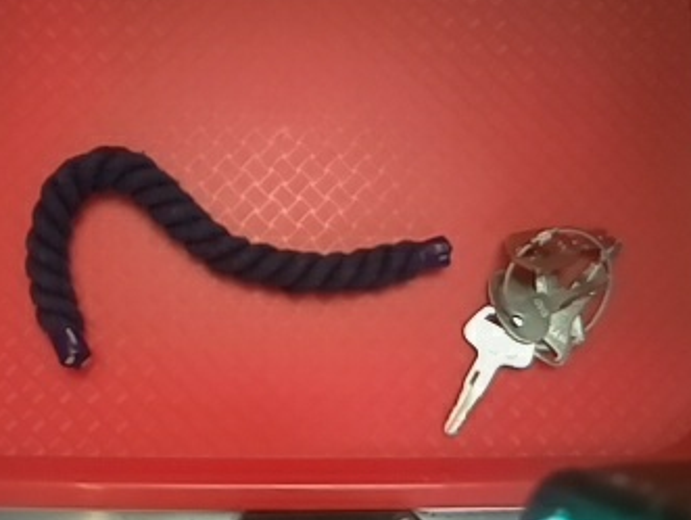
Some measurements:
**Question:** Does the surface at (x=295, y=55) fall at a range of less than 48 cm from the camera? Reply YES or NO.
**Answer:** YES

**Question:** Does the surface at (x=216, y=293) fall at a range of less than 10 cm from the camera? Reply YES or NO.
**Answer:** NO

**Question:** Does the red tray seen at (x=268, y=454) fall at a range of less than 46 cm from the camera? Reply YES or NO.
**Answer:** YES

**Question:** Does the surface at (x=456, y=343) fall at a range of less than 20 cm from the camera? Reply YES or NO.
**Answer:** NO

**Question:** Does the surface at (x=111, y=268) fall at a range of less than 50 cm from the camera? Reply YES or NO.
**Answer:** YES

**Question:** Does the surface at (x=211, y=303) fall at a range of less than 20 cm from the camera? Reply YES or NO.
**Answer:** NO

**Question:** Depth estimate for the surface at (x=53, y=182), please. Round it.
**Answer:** 27 cm

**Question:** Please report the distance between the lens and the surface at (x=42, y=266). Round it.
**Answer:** 26 cm

